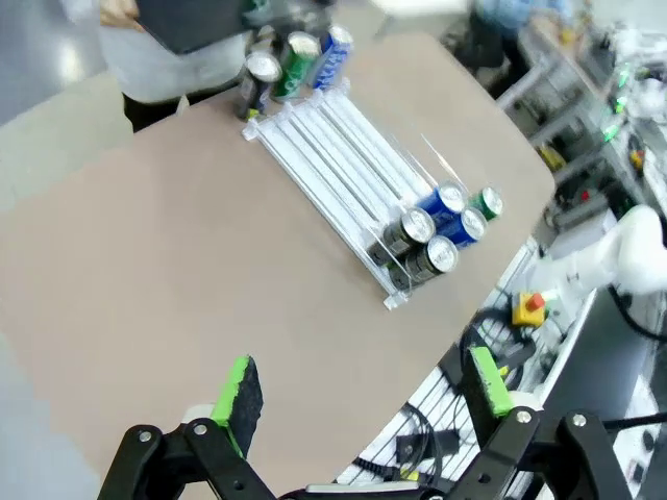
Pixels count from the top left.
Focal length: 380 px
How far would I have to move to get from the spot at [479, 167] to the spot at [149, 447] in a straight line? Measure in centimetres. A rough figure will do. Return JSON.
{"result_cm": 85}

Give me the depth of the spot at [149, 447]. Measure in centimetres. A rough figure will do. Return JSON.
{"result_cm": 9}

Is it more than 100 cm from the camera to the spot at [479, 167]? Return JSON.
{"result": false}

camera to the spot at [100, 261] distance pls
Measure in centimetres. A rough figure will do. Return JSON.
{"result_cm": 45}

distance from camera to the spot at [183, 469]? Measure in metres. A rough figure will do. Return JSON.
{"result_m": 0.10}

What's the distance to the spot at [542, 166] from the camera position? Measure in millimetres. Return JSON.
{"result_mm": 928}

